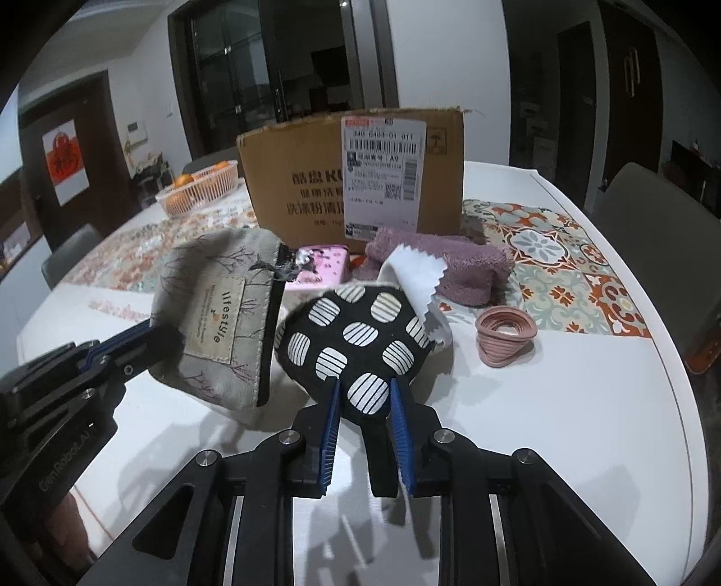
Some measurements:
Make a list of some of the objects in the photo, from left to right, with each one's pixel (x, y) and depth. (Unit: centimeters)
pink plastic basket: [210, 184]; 56.4 cm
gray chair: [232, 153]; 78.8 cm
brown cardboard box: [292, 170]; 24.4 cm
pink box: [331, 261]; 24.4 cm
white cloth: [419, 274]; 14.1 cm
purple towel: [472, 272]; 19.8 cm
pink coiled hair tie: [496, 349]; 17.0 cm
patterned table runner: [559, 276]; 23.8 cm

